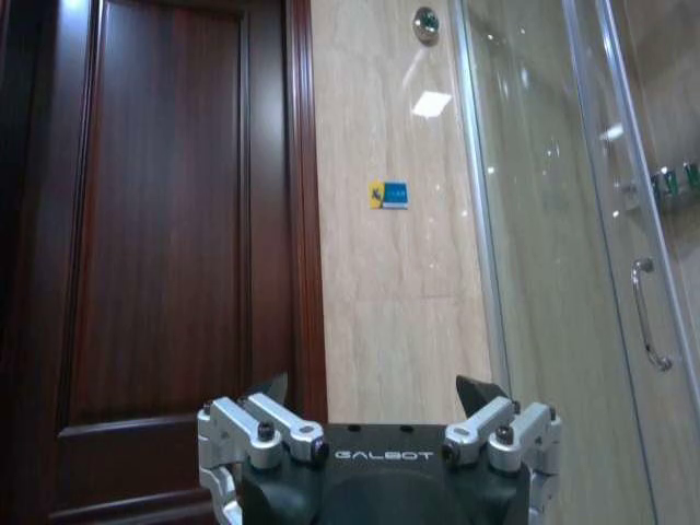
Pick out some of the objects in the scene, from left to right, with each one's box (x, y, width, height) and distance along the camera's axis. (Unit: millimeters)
1. dark brown wooden door: [9, 0, 290, 522]; 963 mm
2. blue and yellow sign: [369, 180, 39, 29]; 1074 mm
3. round chrome wall fixture: [412, 7, 28, 39]; 1219 mm
4. glass shower door: [460, 0, 194, 525]; 853 mm
5. glass shower door: [564, 0, 136, 524]; 655 mm

